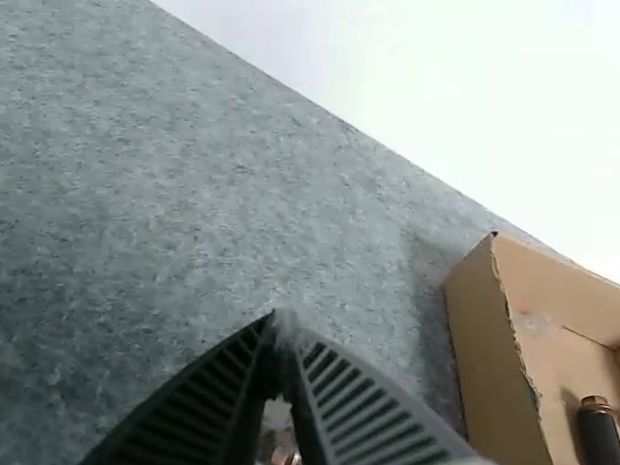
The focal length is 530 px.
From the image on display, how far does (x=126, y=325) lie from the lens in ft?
0.743

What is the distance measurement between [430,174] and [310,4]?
16.4 cm

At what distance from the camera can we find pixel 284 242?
308 millimetres

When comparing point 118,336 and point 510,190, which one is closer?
point 118,336

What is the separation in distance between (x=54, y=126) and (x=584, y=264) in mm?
420

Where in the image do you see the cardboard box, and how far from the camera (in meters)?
(489, 344), 0.283 meters

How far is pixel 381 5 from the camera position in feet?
1.257

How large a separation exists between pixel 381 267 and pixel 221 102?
0.161 metres

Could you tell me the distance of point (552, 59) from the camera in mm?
372

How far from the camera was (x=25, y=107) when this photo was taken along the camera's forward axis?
0.286 meters

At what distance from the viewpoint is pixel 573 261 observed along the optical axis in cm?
45.9

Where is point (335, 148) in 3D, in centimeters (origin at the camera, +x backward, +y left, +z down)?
(-40.5, -1.9, -6.4)

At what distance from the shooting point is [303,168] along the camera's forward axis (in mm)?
367

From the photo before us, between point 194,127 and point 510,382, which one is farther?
point 194,127

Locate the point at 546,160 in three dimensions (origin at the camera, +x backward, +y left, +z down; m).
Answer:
(-0.415, -0.184, -0.056)

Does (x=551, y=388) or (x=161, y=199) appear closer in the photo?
(x=161, y=199)

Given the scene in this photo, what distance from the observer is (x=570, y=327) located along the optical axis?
374 mm

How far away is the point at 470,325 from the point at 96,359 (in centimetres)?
20.2
